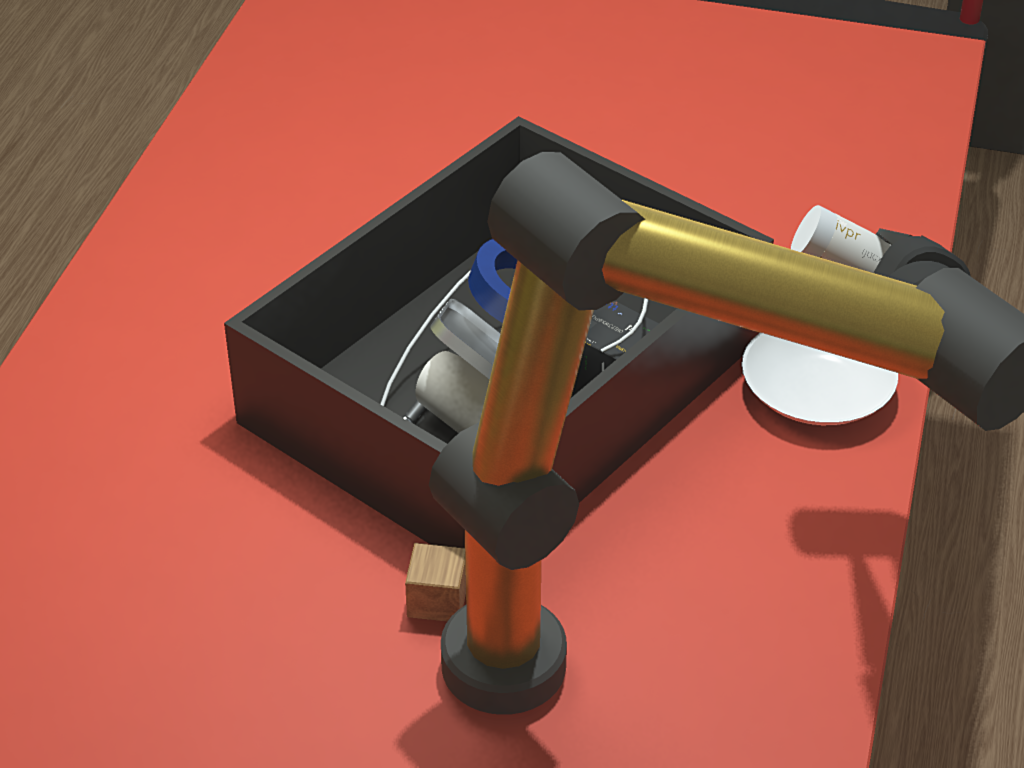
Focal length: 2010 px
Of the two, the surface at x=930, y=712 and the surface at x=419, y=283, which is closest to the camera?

That's the surface at x=419, y=283.

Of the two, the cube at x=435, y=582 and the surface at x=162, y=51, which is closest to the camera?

That's the cube at x=435, y=582.

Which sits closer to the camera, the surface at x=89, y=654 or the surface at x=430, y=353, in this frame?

The surface at x=89, y=654 is closest.

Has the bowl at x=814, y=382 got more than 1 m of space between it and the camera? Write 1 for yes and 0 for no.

1

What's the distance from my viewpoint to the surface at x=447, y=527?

1.67 m.

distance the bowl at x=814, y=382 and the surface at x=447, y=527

Around 0.40 m.

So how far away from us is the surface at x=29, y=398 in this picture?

Approximately 1.84 m.

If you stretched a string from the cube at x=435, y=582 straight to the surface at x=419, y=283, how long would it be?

My estimate is 0.41 m.

